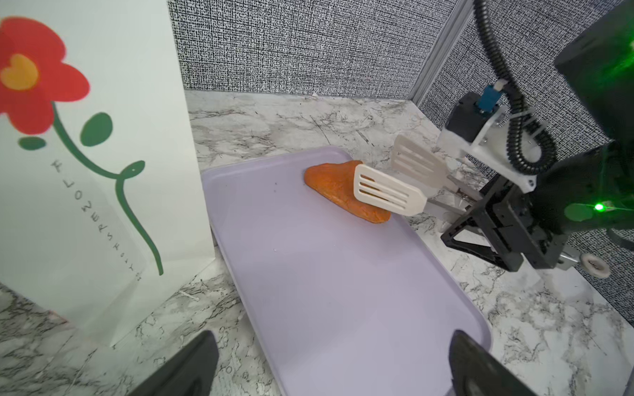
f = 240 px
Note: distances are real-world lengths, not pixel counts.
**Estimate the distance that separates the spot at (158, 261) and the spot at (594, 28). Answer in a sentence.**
From the spot at (158, 261) to the spot at (594, 28) it is 13.7 in.

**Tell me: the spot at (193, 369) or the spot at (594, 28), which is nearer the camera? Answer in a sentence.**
Depth-wise, of the spot at (193, 369) and the spot at (594, 28), the nearer is the spot at (193, 369).

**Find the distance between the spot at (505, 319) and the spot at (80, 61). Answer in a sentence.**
Measured in 3D, the distance from the spot at (505, 319) to the spot at (80, 61) is 19.3 in.

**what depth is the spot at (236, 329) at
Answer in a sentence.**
Judging by eye, the spot at (236, 329) is 9.5 in from the camera.

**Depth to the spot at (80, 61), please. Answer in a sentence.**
From where the picture was taken, the spot at (80, 61) is about 4.3 in away.

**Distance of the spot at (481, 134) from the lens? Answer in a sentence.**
In this image, the depth of the spot at (481, 134) is roughly 7.9 in.

